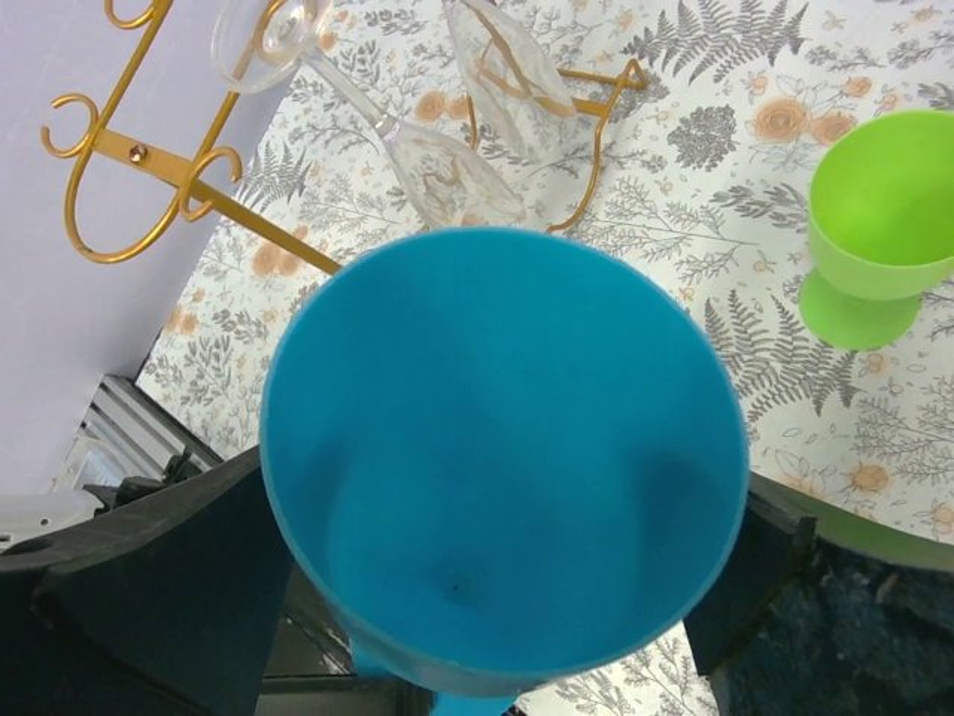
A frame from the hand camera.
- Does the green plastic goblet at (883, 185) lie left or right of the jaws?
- Right.
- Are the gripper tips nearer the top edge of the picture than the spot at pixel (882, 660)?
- Yes.
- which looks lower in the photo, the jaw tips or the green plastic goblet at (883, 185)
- The jaw tips.
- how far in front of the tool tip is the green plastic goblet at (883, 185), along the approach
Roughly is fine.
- 8 inches.
